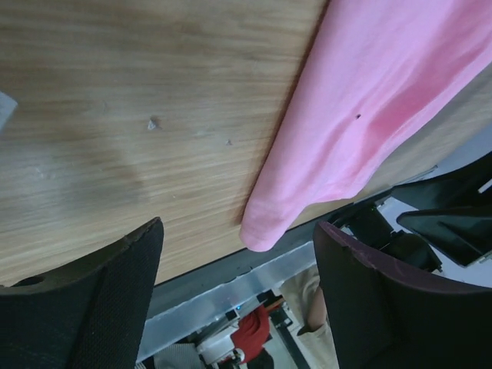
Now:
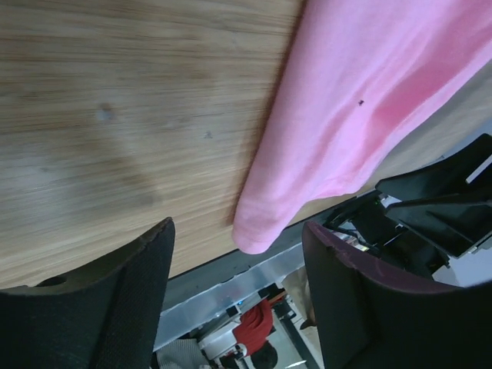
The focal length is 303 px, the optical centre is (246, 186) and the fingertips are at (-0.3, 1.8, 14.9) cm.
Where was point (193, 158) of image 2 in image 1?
[212, 162]
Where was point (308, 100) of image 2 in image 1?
[314, 113]
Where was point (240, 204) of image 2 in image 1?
[249, 205]
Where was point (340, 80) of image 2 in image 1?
[340, 98]
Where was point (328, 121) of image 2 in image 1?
[330, 131]
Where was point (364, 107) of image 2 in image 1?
[361, 120]
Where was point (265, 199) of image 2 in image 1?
[273, 199]
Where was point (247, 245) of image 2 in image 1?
[253, 243]
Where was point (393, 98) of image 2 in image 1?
[387, 112]
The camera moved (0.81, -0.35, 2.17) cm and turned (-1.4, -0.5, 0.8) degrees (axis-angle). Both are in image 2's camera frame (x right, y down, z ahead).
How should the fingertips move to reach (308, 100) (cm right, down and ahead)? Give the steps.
Same point in image 1: (314, 113)
Lens distortion: small
Without the rotation = (314, 113) rotated by (1.4, 0.5, -0.8) degrees = (316, 104)
Shift in x = 316 − 308 = 8 px, too small to triangulate
Estimated depth ≈ 13.0 cm
Right of the camera = (x − centre x) × depth ÷ focal length = (308 − 246) × 13.0 ÷ 303 = 2.7 cm
Down from the camera = (y − centre y) × depth ÷ focal length = (100 − 186) × 13.0 ÷ 303 = -3.7 cm
From the fingertips = (right, down, depth) − fingertips = (2.7, -3.7, 13.0) − (-0.3, 1.8, 14.9) = (3.0, -5.5, -1.9) cm
Would closing now pinch that exact spot? no
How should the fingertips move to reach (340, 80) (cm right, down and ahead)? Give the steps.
Same point in image 1: (340, 98)
Lens distortion: small
Without the rotation = (340, 98) rotated by (1.4, 0.5, -0.8) degrees = (342, 88)
Shift in y = 88 − 80 = 8 px, too small to triangulate
Estimated depth ≈ 13.1 cm
Right of the camera = (x − centre x) × depth ÷ focal length = (340 − 246) × 13.1 ÷ 303 = 4.1 cm
Down from the camera = (y − centre y) × depth ÷ focal length = (80 − 186) × 13.1 ÷ 303 = -4.6 cm
From the fingertips = (right, down, depth) − fingertips = (4.1, -4.6, 13.1) − (-0.3, 1.8, 14.9) = (4.4, -6.4, -1.8) cm
Would closing now pinch that exact spot? no
